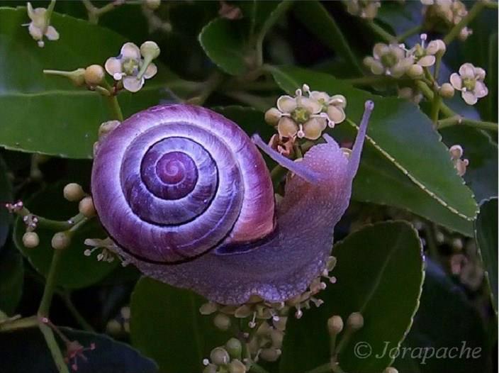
### Is the purple spiral shell near (181, 184) small enough across to fit a 0.01 meters opening?
Nope.

### Let me know the depth of the green leaf near (397, 144).
0.149 meters.

### What's the 3D distance the flower cluster near (306, 113) to the purple spiral shell near (181, 184)?
0.017 meters.

